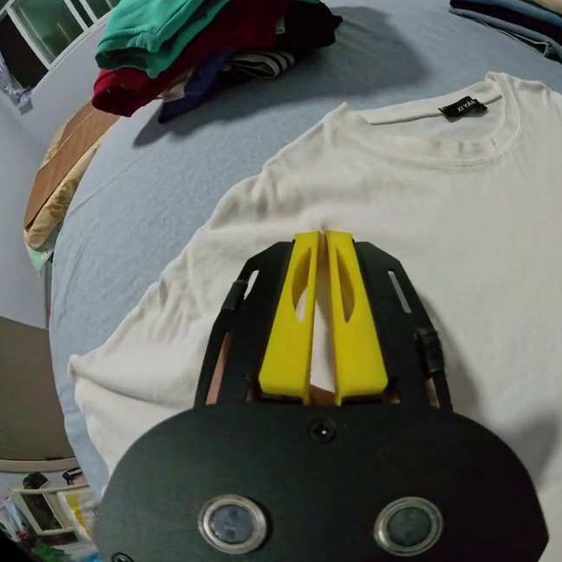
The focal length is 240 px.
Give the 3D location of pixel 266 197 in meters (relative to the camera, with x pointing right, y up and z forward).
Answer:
(-0.014, 0.072, 0.204)

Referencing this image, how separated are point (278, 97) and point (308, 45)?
99 mm

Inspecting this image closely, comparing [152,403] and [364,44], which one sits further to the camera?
[364,44]

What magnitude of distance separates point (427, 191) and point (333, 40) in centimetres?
26.5

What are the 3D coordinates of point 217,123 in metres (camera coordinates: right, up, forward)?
(-0.091, 0.201, 0.275)

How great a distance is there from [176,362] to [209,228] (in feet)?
0.40

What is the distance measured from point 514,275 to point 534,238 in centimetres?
4.3

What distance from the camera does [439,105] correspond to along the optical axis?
174mm

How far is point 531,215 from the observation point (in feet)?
0.41

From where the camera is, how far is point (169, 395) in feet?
0.65

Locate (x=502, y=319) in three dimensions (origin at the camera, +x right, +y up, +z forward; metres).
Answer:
(0.153, -0.035, 0.125)

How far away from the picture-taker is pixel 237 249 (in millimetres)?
203

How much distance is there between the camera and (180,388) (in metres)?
0.20

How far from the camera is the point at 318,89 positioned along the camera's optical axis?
238mm

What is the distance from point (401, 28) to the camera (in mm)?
235

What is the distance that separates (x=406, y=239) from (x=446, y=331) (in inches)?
2.87

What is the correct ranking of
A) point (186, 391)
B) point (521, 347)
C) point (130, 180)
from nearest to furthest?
point (521, 347) < point (186, 391) < point (130, 180)

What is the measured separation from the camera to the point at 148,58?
0.706ft

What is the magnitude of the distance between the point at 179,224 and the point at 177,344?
4.72 inches

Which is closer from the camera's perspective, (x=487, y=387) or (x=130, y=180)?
(x=487, y=387)

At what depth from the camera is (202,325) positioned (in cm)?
19.4

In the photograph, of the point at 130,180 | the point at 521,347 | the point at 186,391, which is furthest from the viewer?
the point at 130,180
